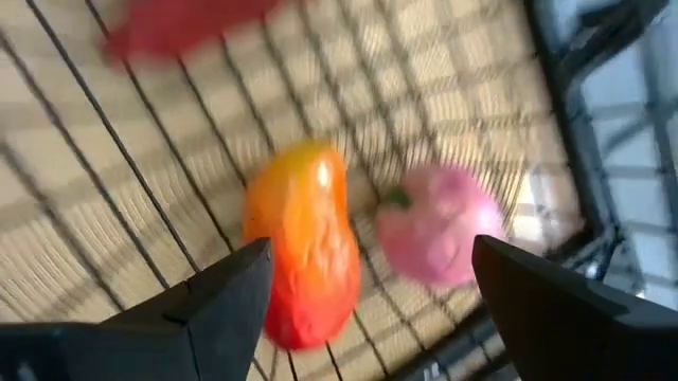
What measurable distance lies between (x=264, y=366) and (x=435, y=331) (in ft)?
0.446

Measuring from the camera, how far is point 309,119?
222mm

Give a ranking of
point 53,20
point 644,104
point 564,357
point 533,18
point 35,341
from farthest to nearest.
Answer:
point 644,104, point 533,18, point 53,20, point 564,357, point 35,341

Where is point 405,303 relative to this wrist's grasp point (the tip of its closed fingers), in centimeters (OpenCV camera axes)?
(3.4, 6.8, 15.6)

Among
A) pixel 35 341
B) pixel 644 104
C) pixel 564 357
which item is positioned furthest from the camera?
pixel 644 104

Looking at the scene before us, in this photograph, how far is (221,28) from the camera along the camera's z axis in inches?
7.83

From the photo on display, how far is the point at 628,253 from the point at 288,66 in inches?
13.14

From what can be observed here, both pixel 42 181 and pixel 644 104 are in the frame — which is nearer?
pixel 42 181

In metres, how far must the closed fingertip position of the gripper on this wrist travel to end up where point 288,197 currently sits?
0.061

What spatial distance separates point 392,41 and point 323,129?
7.6 cm

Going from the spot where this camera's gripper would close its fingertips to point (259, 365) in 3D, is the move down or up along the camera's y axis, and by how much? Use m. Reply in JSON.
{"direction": "down", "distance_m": 0.104}

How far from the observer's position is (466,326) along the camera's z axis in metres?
0.277

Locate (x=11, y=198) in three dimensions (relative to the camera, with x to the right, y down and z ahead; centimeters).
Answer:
(-18.0, 0.4, 18.3)

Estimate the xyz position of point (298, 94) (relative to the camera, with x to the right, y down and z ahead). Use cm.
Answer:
(-3.1, -6.1, 21.7)

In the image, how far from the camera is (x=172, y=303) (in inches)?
2.51

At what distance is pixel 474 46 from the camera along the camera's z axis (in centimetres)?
24.9

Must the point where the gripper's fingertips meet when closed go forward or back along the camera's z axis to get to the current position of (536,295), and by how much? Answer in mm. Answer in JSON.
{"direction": "back", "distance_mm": 33}

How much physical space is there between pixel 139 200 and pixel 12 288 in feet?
0.268

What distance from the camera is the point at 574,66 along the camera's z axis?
275 mm

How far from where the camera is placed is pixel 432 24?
23.7cm

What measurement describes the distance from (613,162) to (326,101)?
0.255 metres

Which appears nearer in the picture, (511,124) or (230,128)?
(230,128)

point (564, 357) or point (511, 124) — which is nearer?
point (564, 357)

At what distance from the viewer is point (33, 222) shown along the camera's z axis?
0.614ft

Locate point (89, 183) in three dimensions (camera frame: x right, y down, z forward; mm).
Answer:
(-145, -4, 192)

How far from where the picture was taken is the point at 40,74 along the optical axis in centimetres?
17.8

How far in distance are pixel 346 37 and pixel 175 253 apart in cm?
17.4
